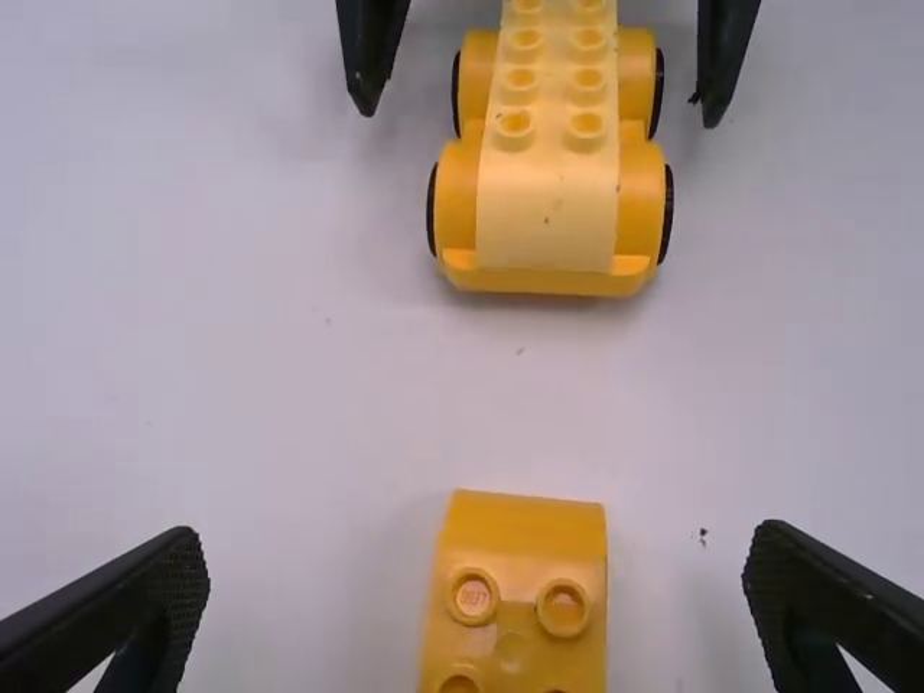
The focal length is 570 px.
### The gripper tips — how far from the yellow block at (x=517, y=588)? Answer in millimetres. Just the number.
11

